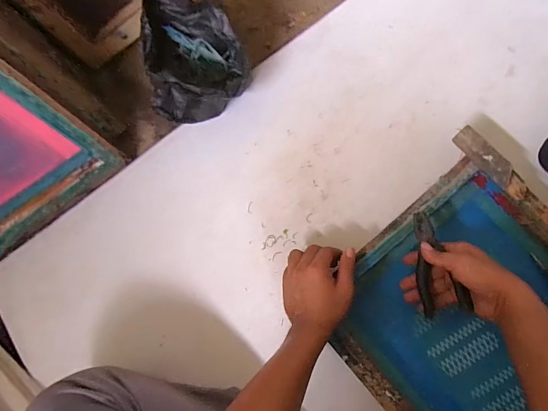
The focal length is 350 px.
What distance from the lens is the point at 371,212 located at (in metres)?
0.55

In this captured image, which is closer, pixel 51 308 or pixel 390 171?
pixel 390 171

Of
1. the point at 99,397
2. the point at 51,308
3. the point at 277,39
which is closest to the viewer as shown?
the point at 99,397

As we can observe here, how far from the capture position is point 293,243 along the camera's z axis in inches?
22.36

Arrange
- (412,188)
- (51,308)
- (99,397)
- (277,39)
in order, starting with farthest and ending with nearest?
(277,39) > (51,308) > (412,188) > (99,397)

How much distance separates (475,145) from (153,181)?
51.5 centimetres

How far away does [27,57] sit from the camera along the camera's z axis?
578 millimetres

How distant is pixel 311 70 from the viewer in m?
0.62

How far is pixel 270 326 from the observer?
54.7 cm

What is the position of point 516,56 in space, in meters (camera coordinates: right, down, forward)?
(0.398, -0.243, 0.551)

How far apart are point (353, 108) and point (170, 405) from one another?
1.684ft

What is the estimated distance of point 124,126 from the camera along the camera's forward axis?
0.68 m

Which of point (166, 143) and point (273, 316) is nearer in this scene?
point (273, 316)

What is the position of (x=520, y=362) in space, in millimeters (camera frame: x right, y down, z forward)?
(271, 172, 342)

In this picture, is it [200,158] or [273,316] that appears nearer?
[273,316]

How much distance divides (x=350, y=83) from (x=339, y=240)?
263 millimetres

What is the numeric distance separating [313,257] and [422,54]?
0.39 meters

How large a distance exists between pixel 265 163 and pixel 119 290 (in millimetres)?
317

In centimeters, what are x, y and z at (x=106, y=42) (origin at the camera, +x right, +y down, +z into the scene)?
(-28.8, -28.5, 70.5)

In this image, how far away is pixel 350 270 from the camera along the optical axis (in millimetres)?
483

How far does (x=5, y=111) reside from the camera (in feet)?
1.94

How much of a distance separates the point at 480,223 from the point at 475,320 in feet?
0.49

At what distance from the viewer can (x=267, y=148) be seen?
610 millimetres
